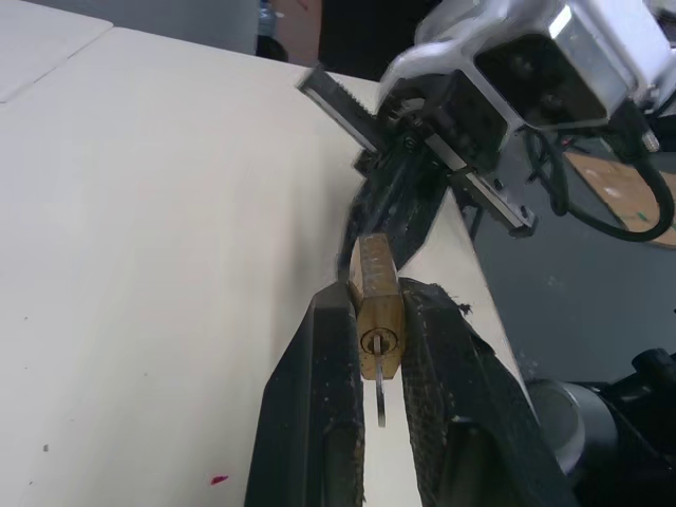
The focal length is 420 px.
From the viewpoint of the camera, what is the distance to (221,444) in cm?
17.6

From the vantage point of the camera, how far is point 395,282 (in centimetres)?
9.0

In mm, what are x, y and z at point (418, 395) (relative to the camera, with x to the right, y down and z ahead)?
(15, 25, 74)

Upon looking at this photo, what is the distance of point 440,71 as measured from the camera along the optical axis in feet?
0.541

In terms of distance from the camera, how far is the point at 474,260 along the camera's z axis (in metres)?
0.317

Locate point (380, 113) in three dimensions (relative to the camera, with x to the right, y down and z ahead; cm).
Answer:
(2.0, -6.7, 19.3)

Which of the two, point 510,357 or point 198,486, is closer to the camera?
point 198,486

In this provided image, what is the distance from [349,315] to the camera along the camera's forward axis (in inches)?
3.06

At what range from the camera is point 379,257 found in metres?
0.101

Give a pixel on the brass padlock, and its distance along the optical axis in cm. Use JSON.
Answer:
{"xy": [376, 298], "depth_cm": 8.5}

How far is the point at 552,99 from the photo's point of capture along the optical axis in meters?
0.142

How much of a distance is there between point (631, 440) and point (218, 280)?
0.373 m

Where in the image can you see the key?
(378, 395)

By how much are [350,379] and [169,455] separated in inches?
5.55

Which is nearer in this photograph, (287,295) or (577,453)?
(287,295)

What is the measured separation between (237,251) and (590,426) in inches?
12.94

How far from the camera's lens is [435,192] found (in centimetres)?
18.1

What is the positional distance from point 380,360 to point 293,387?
33 millimetres

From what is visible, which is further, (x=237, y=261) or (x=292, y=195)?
(x=292, y=195)
